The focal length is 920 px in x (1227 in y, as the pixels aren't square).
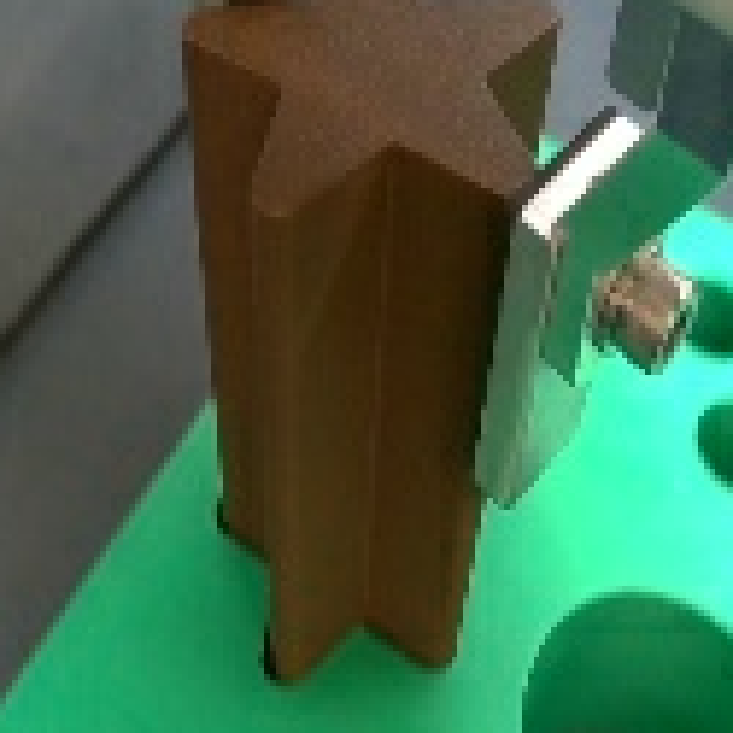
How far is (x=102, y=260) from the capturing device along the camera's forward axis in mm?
304

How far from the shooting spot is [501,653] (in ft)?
0.578

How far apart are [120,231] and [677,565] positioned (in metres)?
0.202

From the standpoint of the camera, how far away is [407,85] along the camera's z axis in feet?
0.416

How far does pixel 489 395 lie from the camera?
12.4 centimetres

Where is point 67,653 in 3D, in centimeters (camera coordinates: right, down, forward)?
(-5.8, 4.2, 17.2)

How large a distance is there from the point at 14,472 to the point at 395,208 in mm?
172

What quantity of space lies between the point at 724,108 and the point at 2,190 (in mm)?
236

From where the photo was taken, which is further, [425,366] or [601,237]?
[425,366]

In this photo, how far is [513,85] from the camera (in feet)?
0.451

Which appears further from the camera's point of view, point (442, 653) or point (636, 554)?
point (636, 554)

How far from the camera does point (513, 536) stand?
191 millimetres

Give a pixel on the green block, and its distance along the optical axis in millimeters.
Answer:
[8, 712], 166 millimeters

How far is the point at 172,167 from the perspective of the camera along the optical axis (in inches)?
13.03

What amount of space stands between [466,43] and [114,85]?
210 millimetres

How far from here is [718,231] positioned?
0.807ft

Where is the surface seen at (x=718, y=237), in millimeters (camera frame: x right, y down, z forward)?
(91, -25, 245)

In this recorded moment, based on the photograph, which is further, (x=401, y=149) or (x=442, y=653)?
(x=442, y=653)
